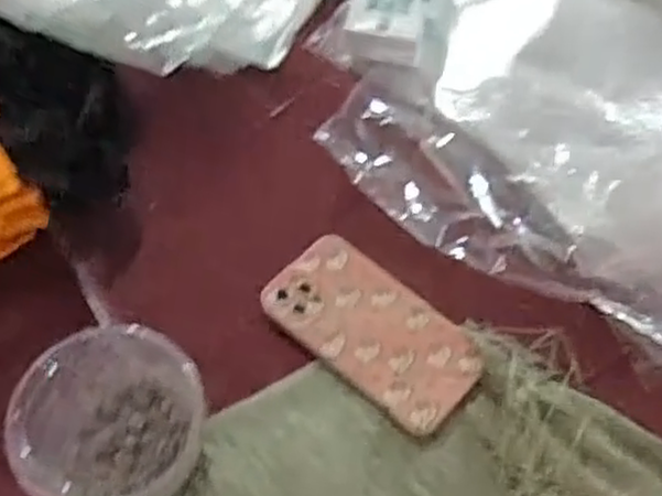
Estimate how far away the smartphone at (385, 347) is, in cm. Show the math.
Opposite edges: (287, 264), (458, 405)
Physical size parallel to the image plane ~ 16.2 cm
Apparent size = sqrt((458 - 287)**2 + (405 - 264)**2) = 222 px
Focal length ~ 820 px
Depth = focal length * physical size / apparent size = 820 * 16.2 / 222 = 59.8 cm
